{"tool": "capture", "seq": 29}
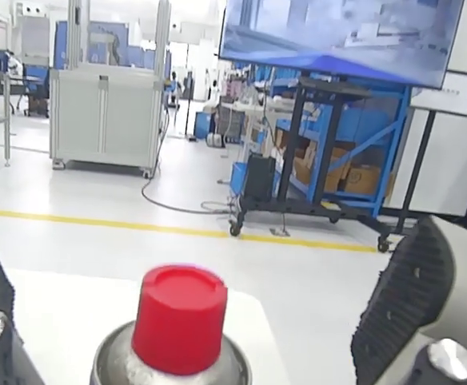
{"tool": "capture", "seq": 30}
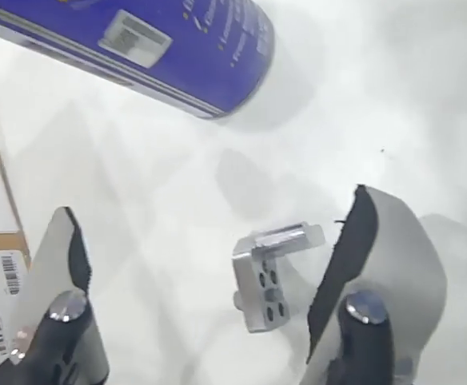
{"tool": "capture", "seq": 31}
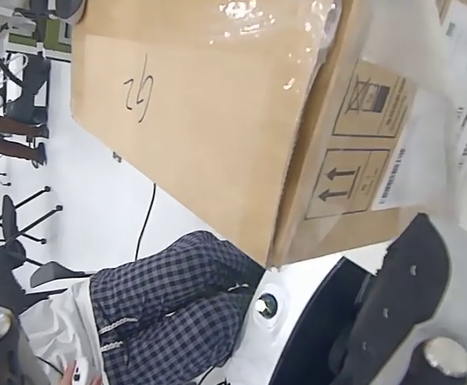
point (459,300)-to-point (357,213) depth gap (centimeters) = 11
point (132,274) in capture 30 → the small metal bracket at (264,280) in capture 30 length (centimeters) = 10
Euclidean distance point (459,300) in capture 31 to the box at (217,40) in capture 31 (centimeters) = 15
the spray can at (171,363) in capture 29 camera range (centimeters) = 13
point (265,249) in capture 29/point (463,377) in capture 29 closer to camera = point (463,377) in capture 29
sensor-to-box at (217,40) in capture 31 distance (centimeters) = 19
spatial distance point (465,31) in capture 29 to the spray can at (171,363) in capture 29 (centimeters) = 342
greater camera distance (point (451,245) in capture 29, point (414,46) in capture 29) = point (414,46) in capture 29
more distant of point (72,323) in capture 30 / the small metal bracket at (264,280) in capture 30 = small metal bracket at (264,280) in capture 30
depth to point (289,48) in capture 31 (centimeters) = 15
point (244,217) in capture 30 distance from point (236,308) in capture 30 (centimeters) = 5
